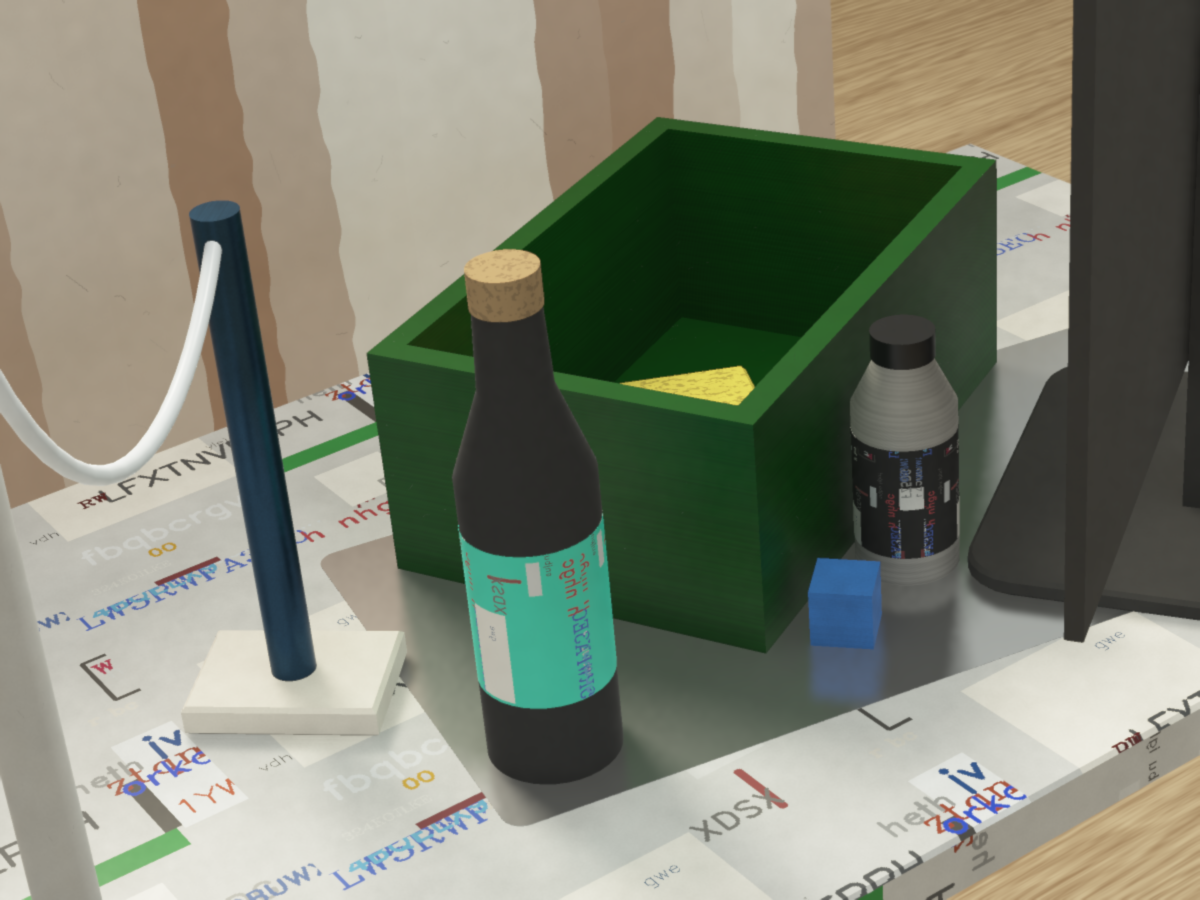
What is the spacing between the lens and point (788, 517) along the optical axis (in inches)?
43.82

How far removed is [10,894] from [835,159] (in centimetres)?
58.5

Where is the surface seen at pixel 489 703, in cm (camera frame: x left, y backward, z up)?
(4.7, -104.1, -10.8)

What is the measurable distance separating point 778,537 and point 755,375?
0.824 ft

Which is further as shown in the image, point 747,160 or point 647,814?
point 747,160

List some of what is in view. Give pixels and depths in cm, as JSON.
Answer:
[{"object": "bottle", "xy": [905, 456], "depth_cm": 112.2}]

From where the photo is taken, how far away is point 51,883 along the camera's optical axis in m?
0.814

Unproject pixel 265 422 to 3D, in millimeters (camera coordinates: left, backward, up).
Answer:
(142, -1041, 12)

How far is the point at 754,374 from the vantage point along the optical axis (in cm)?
134.6

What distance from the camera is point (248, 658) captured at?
3.682 feet

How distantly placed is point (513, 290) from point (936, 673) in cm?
28.5

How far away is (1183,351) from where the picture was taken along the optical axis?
3.714ft

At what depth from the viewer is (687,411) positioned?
1.074 meters

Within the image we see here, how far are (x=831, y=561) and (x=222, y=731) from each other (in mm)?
287

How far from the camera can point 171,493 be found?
4.235 feet

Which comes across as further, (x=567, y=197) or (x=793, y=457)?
(x=567, y=197)

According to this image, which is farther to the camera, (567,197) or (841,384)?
(567,197)

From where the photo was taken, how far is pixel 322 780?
106.3 cm
